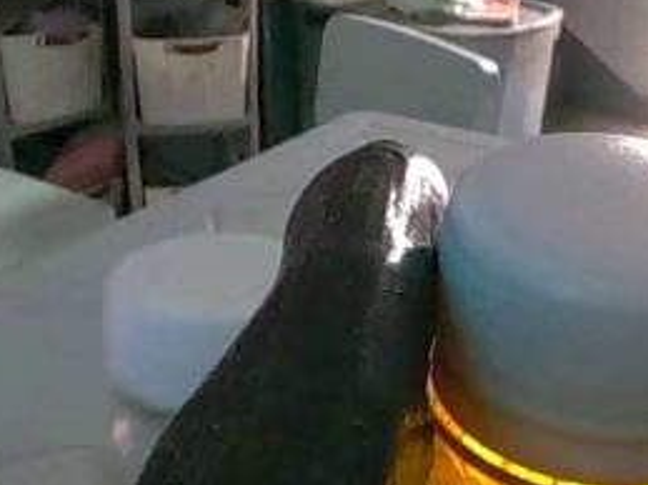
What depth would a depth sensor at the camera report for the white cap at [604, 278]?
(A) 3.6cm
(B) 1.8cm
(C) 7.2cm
C
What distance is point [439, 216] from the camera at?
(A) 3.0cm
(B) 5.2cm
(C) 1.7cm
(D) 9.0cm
D
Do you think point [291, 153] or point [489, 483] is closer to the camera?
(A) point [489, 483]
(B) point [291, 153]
A
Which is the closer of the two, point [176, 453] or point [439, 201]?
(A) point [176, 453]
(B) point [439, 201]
A
